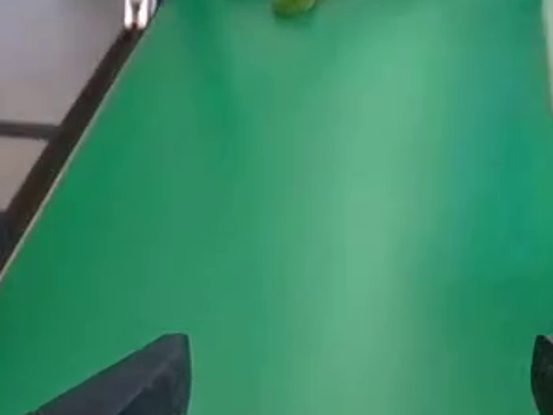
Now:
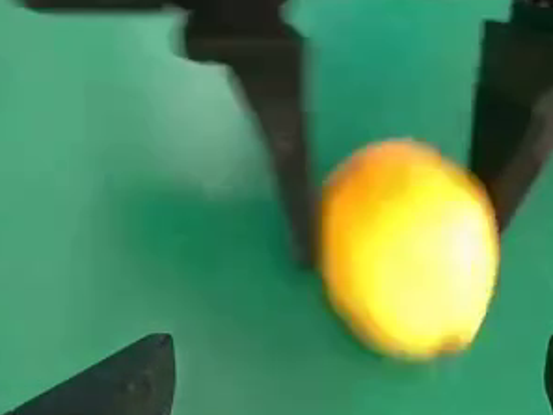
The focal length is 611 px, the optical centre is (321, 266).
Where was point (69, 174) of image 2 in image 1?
hidden
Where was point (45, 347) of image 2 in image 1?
out of view
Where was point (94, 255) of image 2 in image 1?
out of view
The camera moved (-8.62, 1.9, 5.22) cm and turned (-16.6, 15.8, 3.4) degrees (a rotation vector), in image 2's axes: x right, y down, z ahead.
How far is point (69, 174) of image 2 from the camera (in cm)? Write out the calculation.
In image 1: hidden, so can't triangulate
Depth ~ 20.4 cm
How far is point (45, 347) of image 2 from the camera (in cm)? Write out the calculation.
In image 1: out of view, so can't triangulate
Depth ~ 18.2 cm
